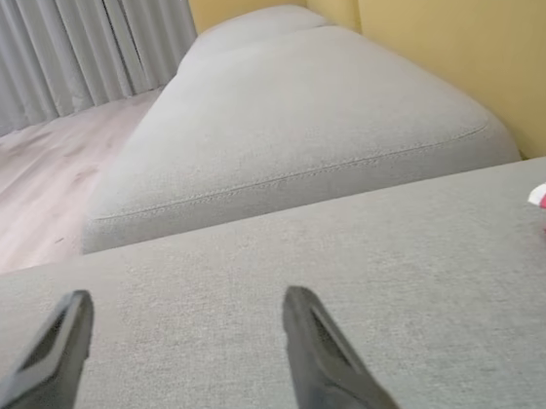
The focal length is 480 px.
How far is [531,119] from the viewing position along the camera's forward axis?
64.4cm

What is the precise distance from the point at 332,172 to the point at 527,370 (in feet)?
1.317

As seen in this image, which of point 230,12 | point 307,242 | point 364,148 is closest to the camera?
point 307,242

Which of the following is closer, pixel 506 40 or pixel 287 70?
pixel 506 40

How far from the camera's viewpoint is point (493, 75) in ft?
2.369

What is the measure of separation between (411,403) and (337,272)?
0.352 feet

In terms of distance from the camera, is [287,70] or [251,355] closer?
[251,355]

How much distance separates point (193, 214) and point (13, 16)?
350.1 cm

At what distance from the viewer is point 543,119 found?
0.624m

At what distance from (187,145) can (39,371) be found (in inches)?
25.08

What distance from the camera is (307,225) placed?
37.3 centimetres

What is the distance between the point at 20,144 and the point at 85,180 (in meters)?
1.389

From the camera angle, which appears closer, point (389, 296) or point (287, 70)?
point (389, 296)

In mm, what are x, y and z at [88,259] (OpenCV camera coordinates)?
(-159, 46, 396)

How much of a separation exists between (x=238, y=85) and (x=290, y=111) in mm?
278

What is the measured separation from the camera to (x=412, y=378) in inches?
8.41

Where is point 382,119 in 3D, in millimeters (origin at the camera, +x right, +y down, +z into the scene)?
(130, -102, 641)

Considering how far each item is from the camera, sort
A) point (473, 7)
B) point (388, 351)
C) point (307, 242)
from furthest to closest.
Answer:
point (473, 7) > point (307, 242) > point (388, 351)

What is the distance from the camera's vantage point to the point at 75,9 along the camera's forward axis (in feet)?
10.976

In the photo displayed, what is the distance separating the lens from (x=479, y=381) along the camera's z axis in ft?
0.685

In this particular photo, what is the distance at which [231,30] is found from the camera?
6.777 feet

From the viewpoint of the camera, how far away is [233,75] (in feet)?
3.538

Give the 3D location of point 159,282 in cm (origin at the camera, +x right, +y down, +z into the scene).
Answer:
(-7.9, 5.5, 32.9)
